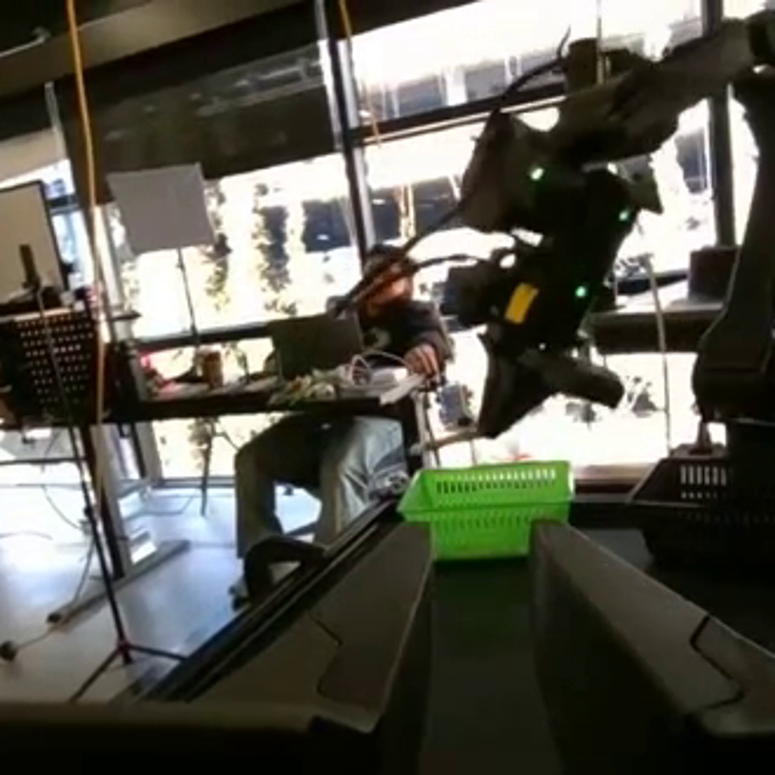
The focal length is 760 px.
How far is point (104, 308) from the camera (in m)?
2.283
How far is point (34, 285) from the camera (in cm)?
216.9
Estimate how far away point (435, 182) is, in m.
3.260
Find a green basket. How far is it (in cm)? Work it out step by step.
Position in the image: (480, 506)
Endpoints: (405, 518), (569, 505)
Apparent size = √((569 − 405)² + (518 − 505)²) = 165 px
True size ≈ 14.1 cm
Distance from the camera = focal length × true size ÷ apparent size = 760 × 14.1 ÷ 165 = 64.9 cm
